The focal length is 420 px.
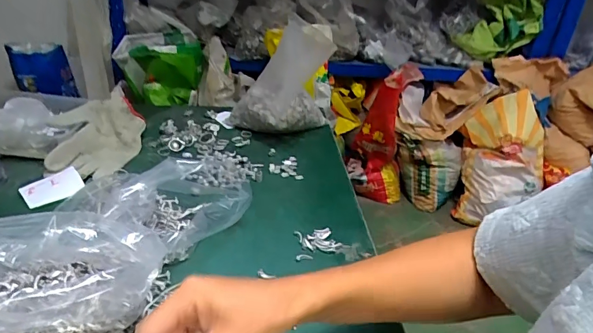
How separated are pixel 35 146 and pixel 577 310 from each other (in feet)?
2.392

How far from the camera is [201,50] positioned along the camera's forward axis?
1745mm

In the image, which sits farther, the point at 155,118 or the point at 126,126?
the point at 155,118

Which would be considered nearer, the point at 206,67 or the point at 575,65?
the point at 206,67

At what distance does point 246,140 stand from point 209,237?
0.961ft

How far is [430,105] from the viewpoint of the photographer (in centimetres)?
184.8

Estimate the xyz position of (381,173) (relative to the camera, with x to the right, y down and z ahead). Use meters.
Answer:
(0.397, 0.031, 1.946)

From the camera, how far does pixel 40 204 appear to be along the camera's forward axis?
0.574 m

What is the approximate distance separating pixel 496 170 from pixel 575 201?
1654 mm

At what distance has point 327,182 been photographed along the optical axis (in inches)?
26.06

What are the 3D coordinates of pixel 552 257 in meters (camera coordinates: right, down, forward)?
(0.176, 0.063, 0.286)

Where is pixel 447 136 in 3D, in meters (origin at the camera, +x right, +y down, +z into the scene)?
(0.667, -0.131, 1.835)

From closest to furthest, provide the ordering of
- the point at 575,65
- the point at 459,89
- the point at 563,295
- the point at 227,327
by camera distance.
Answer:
the point at 563,295, the point at 227,327, the point at 459,89, the point at 575,65

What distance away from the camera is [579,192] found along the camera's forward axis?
27.4cm

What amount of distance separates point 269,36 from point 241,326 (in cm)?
153.9

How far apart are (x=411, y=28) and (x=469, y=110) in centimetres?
44.5

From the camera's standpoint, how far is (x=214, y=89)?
1620 mm

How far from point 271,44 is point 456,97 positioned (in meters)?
0.842

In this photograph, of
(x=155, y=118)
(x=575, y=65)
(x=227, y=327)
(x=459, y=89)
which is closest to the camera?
(x=227, y=327)

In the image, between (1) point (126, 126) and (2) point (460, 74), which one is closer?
(1) point (126, 126)

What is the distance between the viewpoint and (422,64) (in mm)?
1930

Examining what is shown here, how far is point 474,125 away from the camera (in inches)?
73.07

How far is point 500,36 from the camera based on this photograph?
191.0cm
